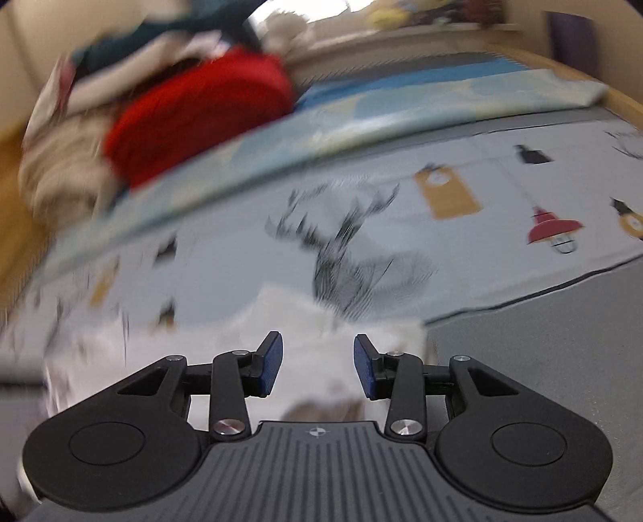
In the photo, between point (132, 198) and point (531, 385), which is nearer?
point (531, 385)

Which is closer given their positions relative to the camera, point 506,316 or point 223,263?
point 506,316

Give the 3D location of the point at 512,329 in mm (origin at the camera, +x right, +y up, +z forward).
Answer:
(156, -48, 201)

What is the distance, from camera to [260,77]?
2.066 ft

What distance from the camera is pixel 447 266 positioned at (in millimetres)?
267

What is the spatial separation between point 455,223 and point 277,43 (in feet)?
3.67

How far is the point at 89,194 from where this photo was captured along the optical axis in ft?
2.49

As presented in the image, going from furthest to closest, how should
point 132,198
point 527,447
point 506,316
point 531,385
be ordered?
point 132,198, point 506,316, point 531,385, point 527,447

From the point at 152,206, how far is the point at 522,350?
2.427ft

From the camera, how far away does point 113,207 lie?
31.58 inches

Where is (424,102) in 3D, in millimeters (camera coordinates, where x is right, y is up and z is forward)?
(233, 363, 554)

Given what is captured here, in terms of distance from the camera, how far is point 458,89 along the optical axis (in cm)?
56.8

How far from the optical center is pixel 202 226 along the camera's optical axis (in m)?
0.49

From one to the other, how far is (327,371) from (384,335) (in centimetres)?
5.1

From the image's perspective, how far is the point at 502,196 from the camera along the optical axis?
30.4 cm

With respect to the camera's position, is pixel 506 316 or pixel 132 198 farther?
pixel 132 198

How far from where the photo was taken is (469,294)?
0.24 meters

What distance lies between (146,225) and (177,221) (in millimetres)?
108

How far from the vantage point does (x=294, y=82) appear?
103.9cm

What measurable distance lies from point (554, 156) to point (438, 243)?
0.27 meters

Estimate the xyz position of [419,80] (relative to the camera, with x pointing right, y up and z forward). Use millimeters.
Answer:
(290, 535, 693)

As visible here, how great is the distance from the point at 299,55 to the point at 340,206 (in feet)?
3.12

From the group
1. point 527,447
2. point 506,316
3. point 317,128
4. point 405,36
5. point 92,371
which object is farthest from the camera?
point 405,36
